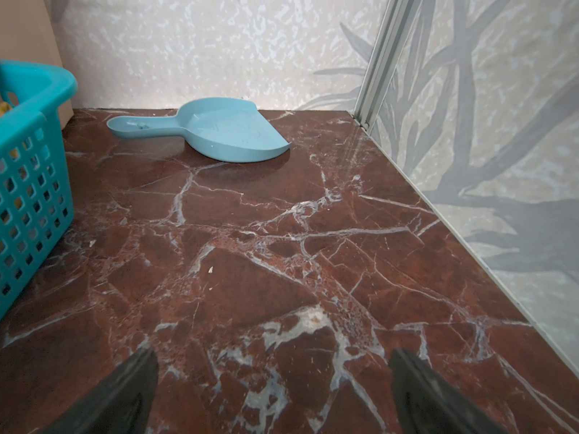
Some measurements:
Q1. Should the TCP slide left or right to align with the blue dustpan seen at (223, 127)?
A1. left

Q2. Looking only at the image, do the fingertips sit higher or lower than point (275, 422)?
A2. higher

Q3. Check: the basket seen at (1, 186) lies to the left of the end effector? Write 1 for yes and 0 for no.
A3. 1

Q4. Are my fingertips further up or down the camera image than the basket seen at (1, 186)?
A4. down

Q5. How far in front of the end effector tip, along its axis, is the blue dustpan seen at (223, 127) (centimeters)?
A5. about 29.6 centimeters

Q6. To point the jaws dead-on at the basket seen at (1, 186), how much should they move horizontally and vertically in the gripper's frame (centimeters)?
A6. left by 14.6 centimeters / up by 4.4 centimeters

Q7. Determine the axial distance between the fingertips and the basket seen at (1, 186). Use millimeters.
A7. about 59 millimeters

